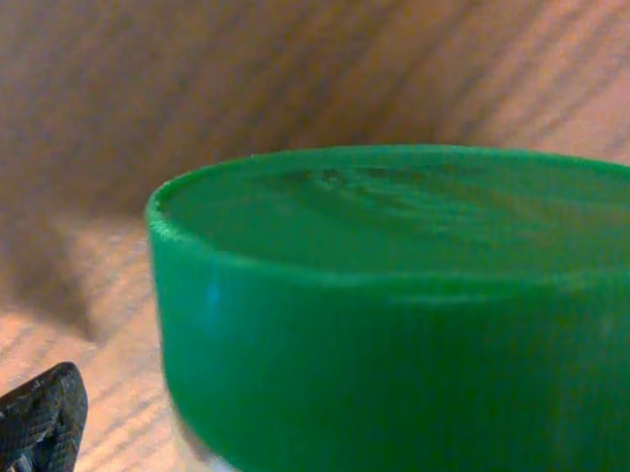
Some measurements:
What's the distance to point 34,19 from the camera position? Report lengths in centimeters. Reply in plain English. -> It's about 8.9 cm away.
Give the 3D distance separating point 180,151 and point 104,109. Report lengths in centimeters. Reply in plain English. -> Around 1.9 cm, point to point.
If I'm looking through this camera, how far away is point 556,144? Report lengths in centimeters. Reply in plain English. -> Depth: 9.8 cm.
